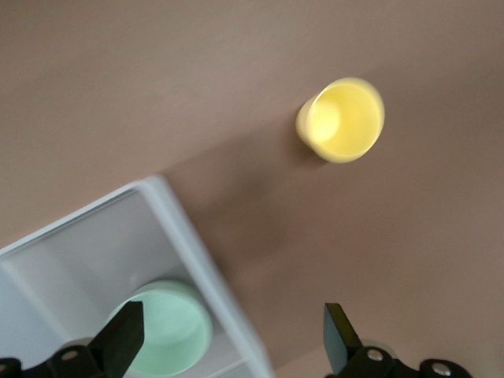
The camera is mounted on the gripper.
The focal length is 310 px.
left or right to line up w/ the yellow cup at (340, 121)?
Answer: right
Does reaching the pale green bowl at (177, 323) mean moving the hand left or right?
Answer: left
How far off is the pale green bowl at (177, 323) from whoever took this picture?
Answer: approximately 408 millimetres
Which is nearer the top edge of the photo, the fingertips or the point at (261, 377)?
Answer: the fingertips
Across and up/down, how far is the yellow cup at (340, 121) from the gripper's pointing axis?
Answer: 115 millimetres right, then 130 millimetres up
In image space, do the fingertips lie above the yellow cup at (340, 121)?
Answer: no
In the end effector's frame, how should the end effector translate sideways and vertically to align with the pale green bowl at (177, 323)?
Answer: 93 millimetres left, then 134 millimetres down
